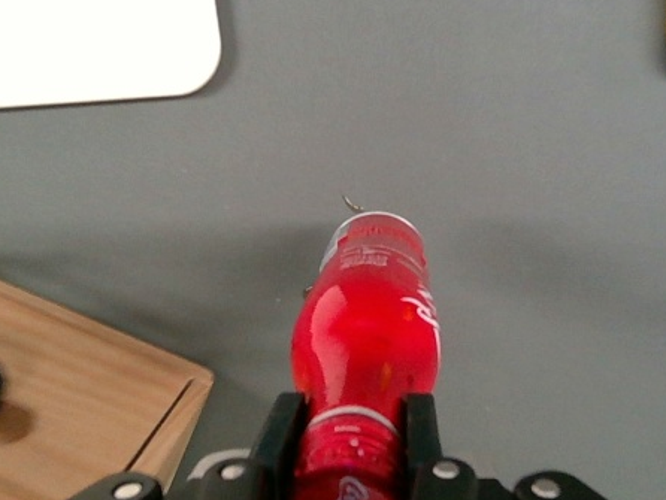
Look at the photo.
1. distance camera the point at 20,364
Report lengths in cm.
around 39.5 cm
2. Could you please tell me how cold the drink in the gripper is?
I'm sorry, but its temperature can't be told from a photo.
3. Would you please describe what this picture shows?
A black gripper holds a red bottle with white lettering over a grey surface, with part of a wooden object at the lower left and the rounded corner of a white object at the upper left.
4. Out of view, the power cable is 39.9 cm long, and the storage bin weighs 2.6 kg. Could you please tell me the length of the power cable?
It is 39.9 cm.
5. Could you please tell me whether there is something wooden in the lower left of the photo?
Yes, there is a wooden object in the lower left.
